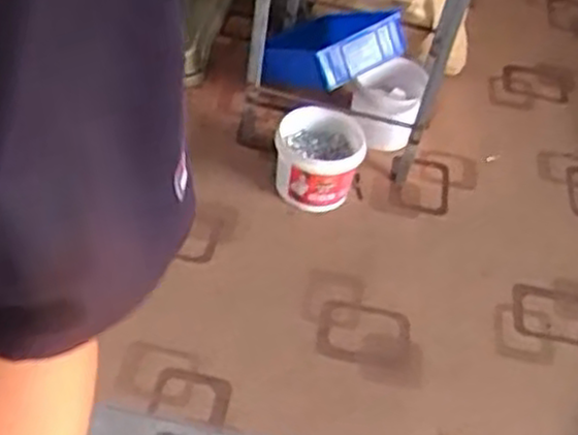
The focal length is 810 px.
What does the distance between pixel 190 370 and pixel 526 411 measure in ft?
2.006

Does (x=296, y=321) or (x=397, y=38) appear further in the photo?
(x=397, y=38)

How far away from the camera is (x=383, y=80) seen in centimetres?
185.3

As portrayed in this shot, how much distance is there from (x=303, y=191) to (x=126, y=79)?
4.691 ft

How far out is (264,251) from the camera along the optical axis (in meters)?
1.726

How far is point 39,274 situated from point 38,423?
0.075 metres

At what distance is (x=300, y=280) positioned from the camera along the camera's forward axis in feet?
5.437

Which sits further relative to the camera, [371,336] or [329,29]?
[329,29]

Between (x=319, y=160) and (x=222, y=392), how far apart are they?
554mm

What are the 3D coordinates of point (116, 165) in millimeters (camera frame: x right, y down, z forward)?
(-66, -20, 310)

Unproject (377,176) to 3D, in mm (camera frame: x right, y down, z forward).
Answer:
(200, -93, 1849)

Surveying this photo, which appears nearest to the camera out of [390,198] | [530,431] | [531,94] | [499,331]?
[530,431]

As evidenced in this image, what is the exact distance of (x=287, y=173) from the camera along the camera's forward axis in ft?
5.674

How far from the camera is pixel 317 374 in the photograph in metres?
1.512

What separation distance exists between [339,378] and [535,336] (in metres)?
0.394

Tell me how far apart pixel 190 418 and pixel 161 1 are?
1.194 metres

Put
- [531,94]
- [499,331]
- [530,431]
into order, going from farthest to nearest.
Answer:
1. [531,94]
2. [499,331]
3. [530,431]

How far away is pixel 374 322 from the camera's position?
162.0cm

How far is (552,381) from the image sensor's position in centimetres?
150.5

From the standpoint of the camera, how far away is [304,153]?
5.645 ft

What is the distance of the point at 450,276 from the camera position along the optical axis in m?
1.670

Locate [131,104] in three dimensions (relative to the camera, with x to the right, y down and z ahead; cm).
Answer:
(-5.8, -4.1, 29.7)

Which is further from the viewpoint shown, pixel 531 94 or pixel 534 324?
pixel 531 94
